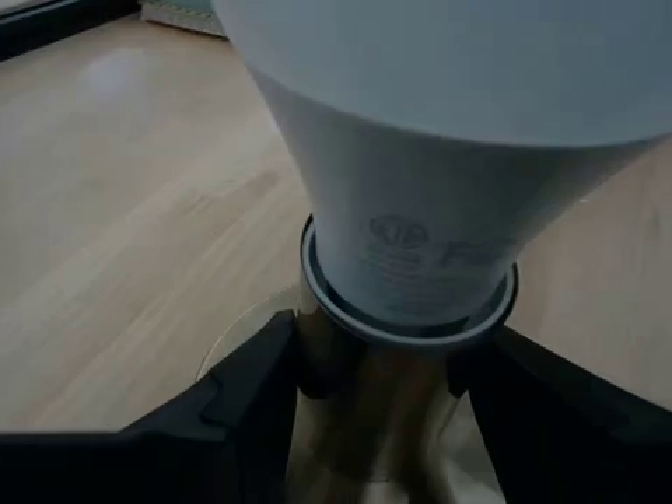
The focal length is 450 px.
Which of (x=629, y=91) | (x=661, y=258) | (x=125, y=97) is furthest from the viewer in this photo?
(x=125, y=97)

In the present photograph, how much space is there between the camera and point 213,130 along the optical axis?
23.7 cm

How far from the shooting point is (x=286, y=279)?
172 mm

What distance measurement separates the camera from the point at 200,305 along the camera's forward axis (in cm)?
16.1

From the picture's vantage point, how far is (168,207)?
0.636 ft

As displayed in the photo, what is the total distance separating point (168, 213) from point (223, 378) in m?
0.136

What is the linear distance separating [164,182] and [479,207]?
0.605ft

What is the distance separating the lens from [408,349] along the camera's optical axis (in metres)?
0.074

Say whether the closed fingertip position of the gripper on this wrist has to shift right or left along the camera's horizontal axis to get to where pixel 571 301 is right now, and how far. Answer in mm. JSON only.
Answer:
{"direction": "right", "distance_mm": 81}

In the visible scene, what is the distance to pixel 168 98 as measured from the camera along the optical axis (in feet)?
0.841

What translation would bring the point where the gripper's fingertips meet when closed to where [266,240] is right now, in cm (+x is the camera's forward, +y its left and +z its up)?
(7.6, 3.9, 2.5)

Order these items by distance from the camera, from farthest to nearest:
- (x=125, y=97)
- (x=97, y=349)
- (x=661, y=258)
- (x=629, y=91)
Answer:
(x=125, y=97), (x=661, y=258), (x=97, y=349), (x=629, y=91)

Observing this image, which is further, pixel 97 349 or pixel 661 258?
pixel 661 258

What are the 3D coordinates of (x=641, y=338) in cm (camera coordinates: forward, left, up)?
(16.3, -11.2, -3.1)

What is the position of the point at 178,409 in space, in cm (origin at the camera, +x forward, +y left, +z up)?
(6.3, 2.2, -2.2)

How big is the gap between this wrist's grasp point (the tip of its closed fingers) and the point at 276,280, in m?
0.071

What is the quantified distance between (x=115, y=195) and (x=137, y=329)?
7.4 centimetres

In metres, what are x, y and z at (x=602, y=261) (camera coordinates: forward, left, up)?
(0.189, -0.113, -0.004)

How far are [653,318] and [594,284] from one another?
0.076ft

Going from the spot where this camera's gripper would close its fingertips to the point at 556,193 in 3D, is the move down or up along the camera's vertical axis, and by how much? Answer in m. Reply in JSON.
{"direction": "up", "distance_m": 0.026}

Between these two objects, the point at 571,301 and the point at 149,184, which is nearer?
the point at 571,301

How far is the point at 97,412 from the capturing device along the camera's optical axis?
133 millimetres

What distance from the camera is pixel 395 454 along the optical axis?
10.8 centimetres

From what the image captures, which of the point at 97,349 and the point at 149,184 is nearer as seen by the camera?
the point at 97,349

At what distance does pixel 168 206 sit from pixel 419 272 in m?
0.159

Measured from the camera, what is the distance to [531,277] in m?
0.181

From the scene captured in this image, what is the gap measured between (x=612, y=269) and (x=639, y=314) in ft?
0.074
